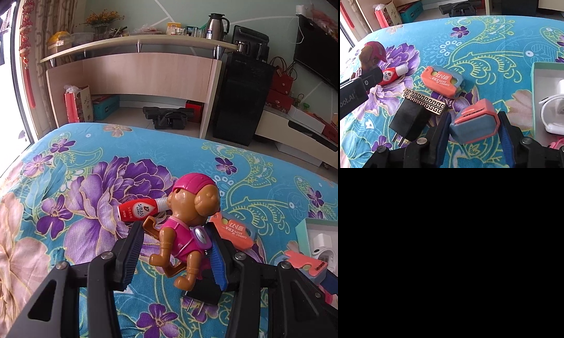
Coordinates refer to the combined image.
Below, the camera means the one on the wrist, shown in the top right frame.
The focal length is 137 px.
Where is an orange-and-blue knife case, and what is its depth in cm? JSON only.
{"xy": [475, 123], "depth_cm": 9.9}
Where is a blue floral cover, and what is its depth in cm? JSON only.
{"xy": [495, 43], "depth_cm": 25.7}
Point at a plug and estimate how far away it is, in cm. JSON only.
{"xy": [410, 121], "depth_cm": 15.8}
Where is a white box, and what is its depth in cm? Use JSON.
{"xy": [536, 69], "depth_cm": 18.9}
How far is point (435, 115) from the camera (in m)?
0.189
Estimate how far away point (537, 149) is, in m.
0.066
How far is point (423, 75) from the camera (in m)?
0.210
